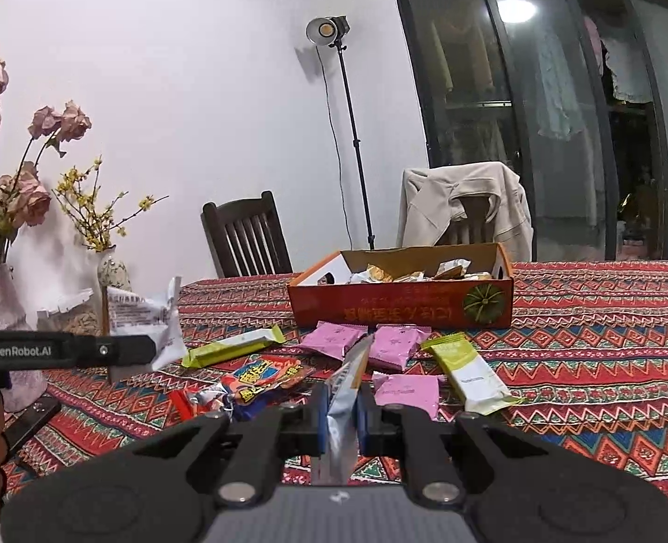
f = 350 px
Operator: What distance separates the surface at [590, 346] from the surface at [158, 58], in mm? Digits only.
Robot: 1284
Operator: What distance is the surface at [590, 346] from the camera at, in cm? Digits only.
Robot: 32
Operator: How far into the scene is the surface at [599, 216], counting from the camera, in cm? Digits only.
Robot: 178
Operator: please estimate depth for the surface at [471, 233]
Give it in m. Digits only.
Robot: 1.31
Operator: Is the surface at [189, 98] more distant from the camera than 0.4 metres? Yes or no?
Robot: yes
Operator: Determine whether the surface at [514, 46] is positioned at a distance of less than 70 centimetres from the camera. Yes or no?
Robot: no
